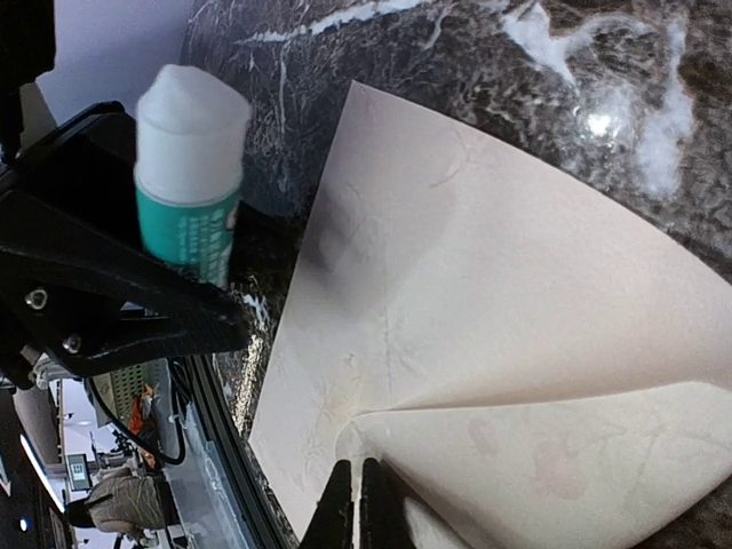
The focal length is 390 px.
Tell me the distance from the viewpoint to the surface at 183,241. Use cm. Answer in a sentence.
The surface at 183,241 has a depth from the camera of 7.6 cm.
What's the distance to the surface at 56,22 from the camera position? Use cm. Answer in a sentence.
Measured from the camera, the surface at 56,22 is 29.9 cm away.
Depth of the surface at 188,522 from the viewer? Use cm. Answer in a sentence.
The camera is separated from the surface at 188,522 by 43.5 cm.
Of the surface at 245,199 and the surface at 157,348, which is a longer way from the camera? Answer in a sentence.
Given the surface at 245,199 and the surface at 157,348, the farther one from the lens is the surface at 245,199.
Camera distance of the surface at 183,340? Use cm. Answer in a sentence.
In camera coordinates, the surface at 183,340 has a depth of 9.1 cm.
